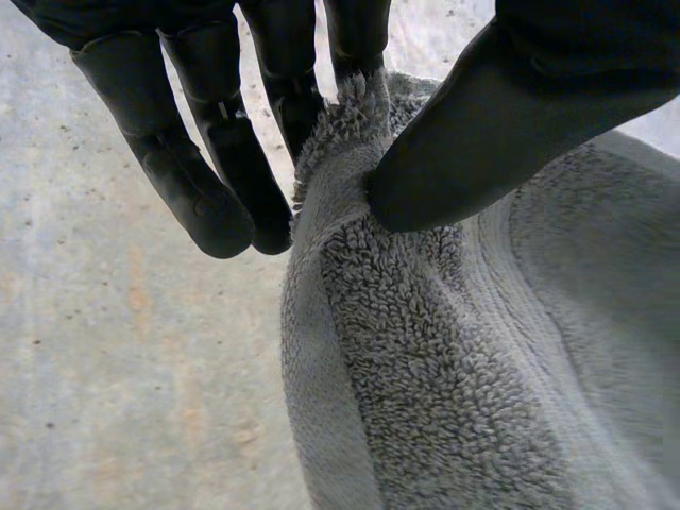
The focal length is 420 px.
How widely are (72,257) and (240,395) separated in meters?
0.242

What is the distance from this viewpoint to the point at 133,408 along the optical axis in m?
0.455

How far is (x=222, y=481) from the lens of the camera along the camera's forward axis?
0.452 metres

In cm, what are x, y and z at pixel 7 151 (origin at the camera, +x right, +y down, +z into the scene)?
(-37.3, -12.0, 46.3)

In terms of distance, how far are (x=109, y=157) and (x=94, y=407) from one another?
11.13 inches

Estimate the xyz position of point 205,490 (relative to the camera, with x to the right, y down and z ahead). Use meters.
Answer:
(-0.146, 0.250, 0.446)

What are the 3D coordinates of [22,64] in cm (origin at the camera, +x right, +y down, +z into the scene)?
(-37.4, -22.9, 48.7)

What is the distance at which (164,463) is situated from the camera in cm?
44.7

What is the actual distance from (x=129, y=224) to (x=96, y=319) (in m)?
0.111

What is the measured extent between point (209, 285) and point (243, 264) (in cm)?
4.6

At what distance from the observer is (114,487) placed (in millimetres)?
430

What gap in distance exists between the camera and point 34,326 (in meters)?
0.437

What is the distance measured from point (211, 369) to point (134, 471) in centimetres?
12.8

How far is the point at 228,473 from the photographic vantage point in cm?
45.6

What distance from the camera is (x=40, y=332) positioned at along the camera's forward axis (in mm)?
438

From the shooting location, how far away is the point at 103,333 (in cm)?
46.0

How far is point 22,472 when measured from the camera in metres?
0.412

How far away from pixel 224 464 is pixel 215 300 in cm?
18.3
